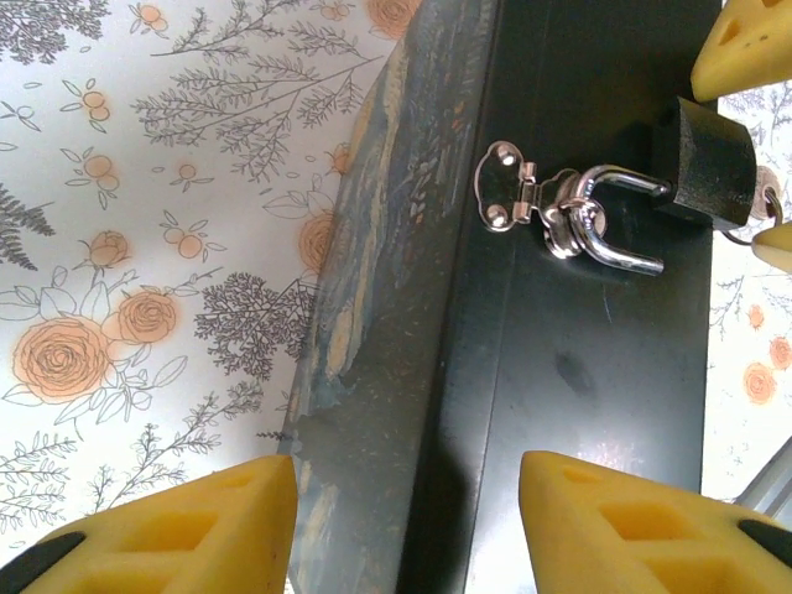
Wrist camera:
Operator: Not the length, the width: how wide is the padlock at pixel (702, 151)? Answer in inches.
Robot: 1.1 in
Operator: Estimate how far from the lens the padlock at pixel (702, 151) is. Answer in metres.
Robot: 0.129 m
